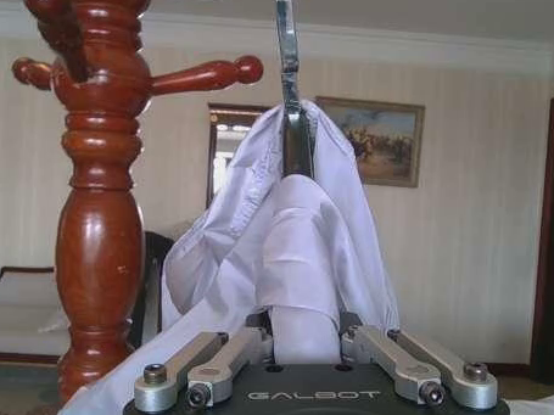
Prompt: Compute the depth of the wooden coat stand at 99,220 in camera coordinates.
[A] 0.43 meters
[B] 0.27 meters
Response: A

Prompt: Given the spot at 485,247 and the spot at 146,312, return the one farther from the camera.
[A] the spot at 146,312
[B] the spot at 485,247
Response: B

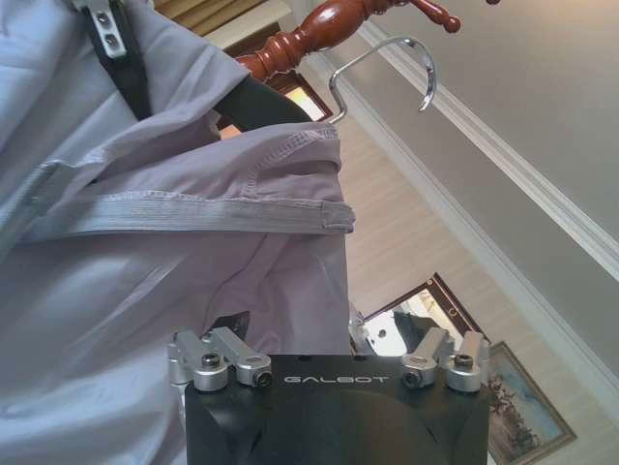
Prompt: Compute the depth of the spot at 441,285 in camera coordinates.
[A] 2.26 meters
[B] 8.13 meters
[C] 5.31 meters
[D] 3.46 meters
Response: D

